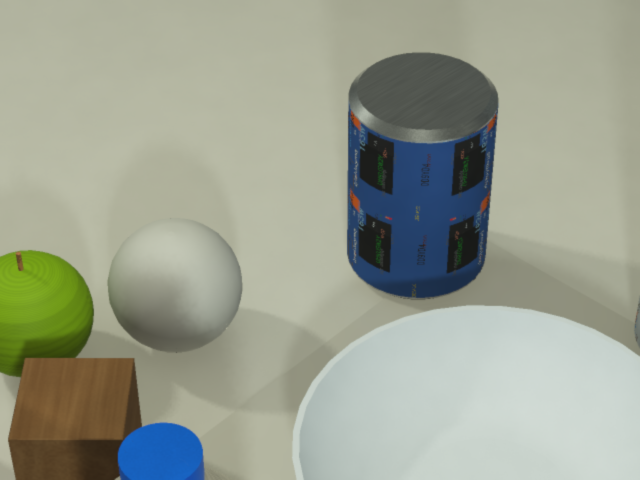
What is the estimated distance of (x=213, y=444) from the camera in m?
0.743

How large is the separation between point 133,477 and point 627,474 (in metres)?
0.264

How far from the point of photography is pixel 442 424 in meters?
0.746

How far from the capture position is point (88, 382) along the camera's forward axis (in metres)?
0.705

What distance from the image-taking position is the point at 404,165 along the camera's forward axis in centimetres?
75.8

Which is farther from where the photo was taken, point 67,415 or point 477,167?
point 477,167

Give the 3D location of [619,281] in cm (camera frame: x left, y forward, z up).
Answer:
(-15.8, 83.1, -2.2)

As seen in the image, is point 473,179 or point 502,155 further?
point 502,155

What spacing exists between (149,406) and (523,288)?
207mm

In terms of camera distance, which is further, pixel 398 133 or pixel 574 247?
pixel 574 247

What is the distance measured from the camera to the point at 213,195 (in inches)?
34.93

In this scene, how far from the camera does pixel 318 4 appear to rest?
103.9 centimetres

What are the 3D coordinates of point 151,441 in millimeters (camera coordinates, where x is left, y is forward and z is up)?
(60, 559, -72)

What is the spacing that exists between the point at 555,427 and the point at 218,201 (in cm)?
24.6

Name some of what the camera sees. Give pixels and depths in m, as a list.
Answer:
- ball [175, 285]: 0.747 m
- block [73, 418]: 0.688 m

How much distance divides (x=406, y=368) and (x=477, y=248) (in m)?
0.093

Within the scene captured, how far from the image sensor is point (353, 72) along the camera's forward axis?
38.55 inches

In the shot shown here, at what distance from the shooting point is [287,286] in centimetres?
82.9
